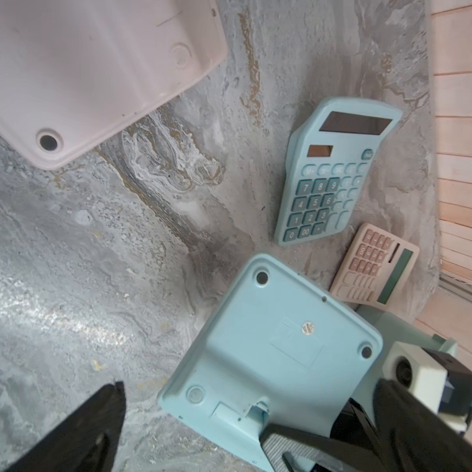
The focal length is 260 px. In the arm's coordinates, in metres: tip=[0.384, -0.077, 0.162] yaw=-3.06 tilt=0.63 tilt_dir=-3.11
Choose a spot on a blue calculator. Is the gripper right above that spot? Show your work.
Blue calculator: at (332, 146)
Going straight down, the gripper lands at: (134, 232)
Offset right in the picture ≈ 0.176 m
Offset up in the picture ≈ 0.046 m
Picture right, in the arm's axes = (cos(yaw), sin(yaw)) = (cos(-3.06), sin(-3.06)) = (-0.997, -0.082)
Picture up, in the arm's axes = (-sin(yaw), cos(yaw)) = (0.082, -0.997)
Move = offset right · picture right + offset up · picture up = 0.176 · (-0.997, -0.082) + 0.046 · (0.082, -0.997) = (-0.172, -0.060) m
New position = tip + move = (0.384, -0.077) + (-0.172, -0.060) = (0.212, -0.137) m
Distance to move = √((-0.172)² + (-0.060)²) = 0.182 m
Lined up (within 0.02 m)? 0.182 ≥ 0.02, so no
